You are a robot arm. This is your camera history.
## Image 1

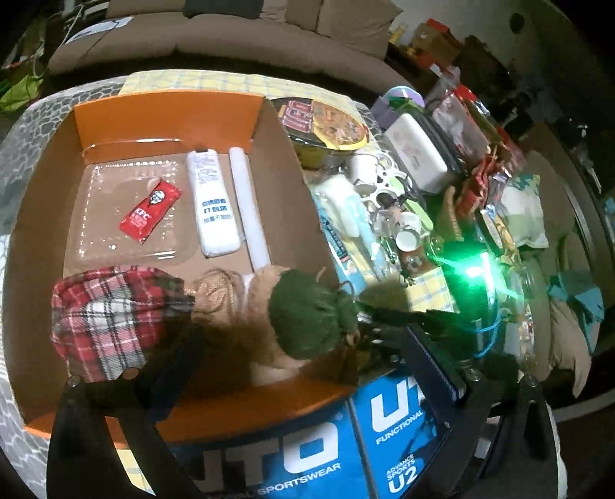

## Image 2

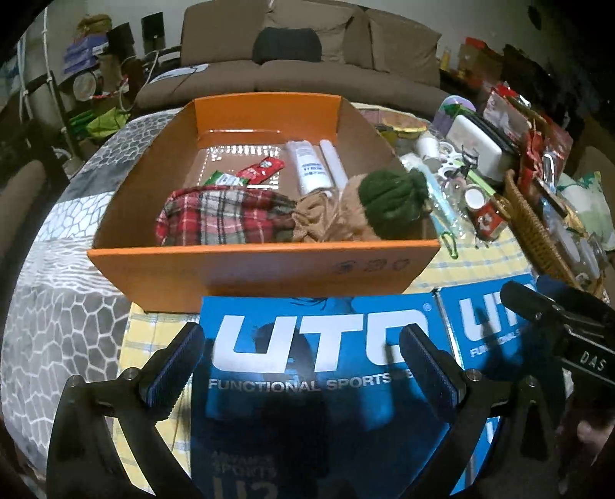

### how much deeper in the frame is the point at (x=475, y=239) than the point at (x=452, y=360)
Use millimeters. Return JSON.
{"answer_mm": 208}

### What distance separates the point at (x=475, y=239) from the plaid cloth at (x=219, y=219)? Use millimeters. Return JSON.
{"answer_mm": 334}

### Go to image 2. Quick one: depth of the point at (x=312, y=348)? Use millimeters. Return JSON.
{"answer_mm": 129}

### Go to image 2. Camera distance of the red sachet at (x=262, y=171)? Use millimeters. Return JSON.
{"answer_mm": 301}

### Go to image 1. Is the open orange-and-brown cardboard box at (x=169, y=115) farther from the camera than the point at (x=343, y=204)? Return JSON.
{"answer": false}

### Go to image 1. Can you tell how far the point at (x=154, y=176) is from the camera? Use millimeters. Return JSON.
{"answer_mm": 227}

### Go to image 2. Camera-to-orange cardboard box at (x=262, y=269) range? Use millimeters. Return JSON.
{"answer_mm": 134}

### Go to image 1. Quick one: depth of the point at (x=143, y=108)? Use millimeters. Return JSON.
{"answer_mm": 173}

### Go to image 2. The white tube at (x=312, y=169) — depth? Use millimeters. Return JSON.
{"answer_mm": 287}

